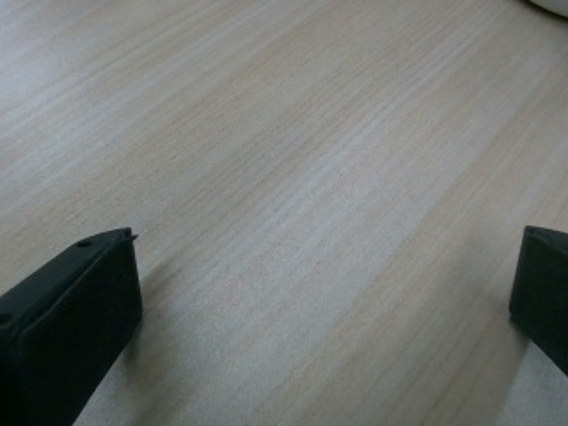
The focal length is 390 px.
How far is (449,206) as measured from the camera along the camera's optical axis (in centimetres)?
11.0

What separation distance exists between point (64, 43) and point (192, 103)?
0.061m

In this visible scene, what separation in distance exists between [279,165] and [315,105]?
0.027 metres

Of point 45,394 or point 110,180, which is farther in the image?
point 110,180

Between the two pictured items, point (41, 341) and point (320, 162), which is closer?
point (41, 341)

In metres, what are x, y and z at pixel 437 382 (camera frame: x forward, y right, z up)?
(0.088, 0.036, -0.040)

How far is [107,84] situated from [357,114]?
87mm

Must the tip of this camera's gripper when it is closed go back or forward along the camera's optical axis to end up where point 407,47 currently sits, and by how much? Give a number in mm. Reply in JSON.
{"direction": "forward", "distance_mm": 32}

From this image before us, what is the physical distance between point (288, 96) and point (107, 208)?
6.8 cm

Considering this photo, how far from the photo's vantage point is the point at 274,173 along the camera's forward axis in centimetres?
11.6

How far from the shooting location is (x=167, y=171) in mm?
117

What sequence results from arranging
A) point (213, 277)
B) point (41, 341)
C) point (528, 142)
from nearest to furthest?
point (41, 341) < point (213, 277) < point (528, 142)

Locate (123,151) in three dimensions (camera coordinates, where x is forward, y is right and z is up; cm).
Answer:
(12.1, -5.0, 1.9)

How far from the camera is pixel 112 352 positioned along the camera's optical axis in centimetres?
7.4

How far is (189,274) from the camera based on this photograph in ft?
0.334

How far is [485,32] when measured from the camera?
0.148 metres

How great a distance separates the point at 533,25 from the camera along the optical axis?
150 mm

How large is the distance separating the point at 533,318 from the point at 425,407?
3.1cm

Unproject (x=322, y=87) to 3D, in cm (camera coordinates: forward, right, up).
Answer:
(13.3, 1.3, 4.3)

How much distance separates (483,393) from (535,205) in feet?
0.186

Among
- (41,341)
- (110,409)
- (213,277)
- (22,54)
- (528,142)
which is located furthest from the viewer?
(22,54)

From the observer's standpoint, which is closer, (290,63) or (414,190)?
(414,190)

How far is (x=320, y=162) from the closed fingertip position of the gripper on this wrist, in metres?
0.023

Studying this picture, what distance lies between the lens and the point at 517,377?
3.49 inches

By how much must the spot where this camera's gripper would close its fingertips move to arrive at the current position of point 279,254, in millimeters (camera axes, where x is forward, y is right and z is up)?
(-8, -14, -5)

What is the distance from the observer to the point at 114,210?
111 mm

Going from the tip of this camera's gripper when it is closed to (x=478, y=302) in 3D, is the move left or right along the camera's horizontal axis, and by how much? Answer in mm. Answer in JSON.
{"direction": "right", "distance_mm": 37}
